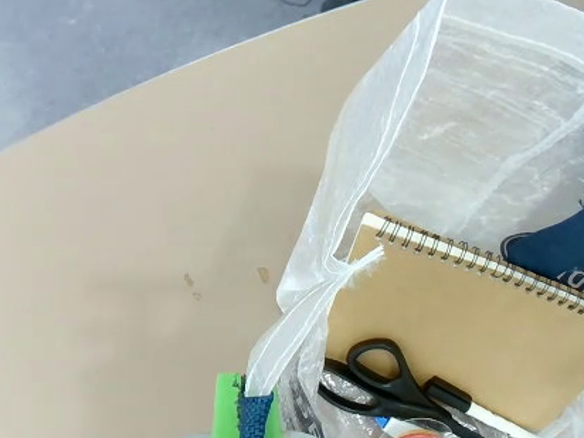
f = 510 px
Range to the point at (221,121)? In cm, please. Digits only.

40.9

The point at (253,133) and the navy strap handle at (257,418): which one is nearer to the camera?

navy strap handle at (257,418)

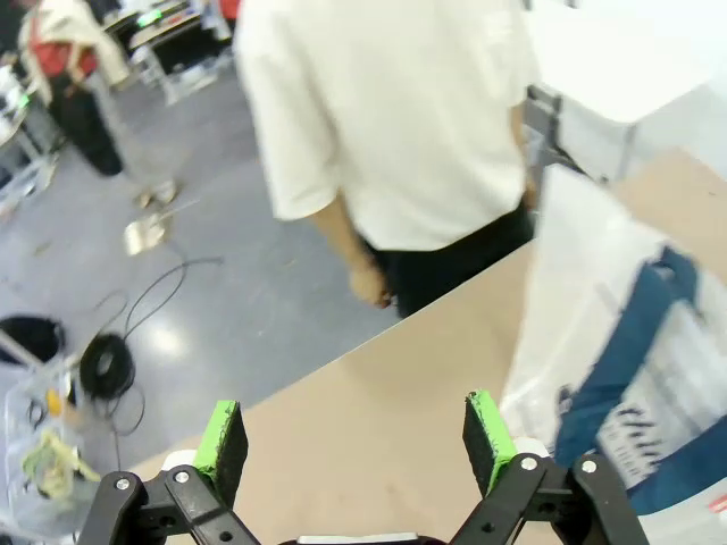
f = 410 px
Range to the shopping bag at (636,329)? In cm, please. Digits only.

23.1

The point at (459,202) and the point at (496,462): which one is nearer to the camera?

point at (496,462)

